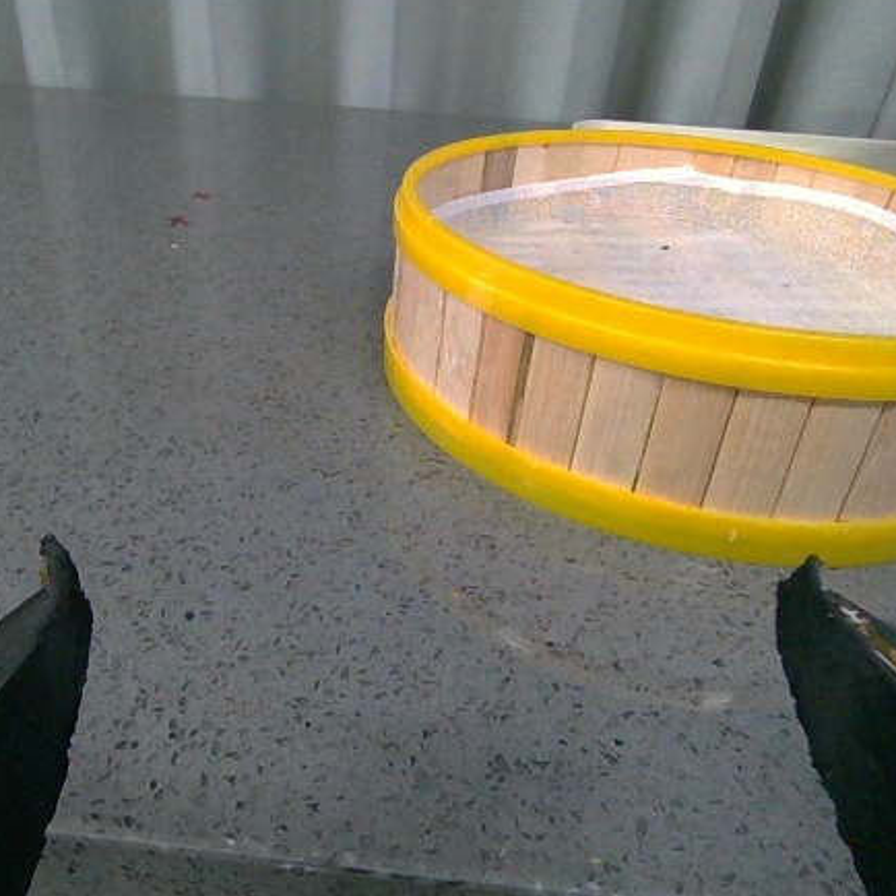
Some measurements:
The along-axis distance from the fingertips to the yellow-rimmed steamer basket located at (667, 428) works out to 11 centimeters.
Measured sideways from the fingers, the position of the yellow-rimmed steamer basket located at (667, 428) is 7 centimeters to the right.
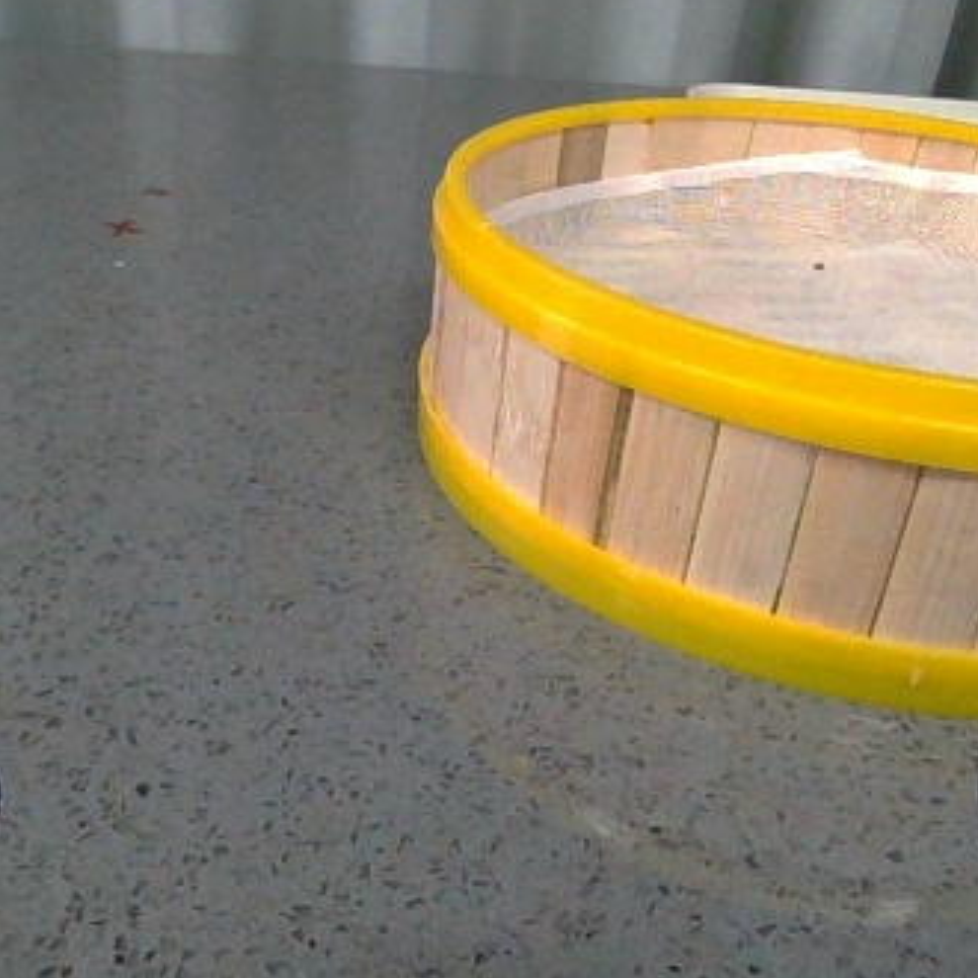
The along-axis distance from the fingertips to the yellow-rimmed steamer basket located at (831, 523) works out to 11 centimeters.
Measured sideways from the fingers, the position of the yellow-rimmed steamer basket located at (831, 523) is 7 centimeters to the right.
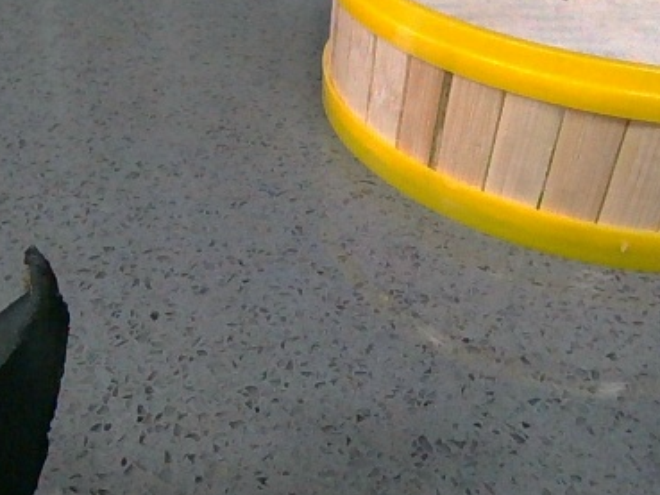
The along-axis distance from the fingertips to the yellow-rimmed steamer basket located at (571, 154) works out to 11 centimeters.
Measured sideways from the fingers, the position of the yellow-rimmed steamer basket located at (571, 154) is 7 centimeters to the right.
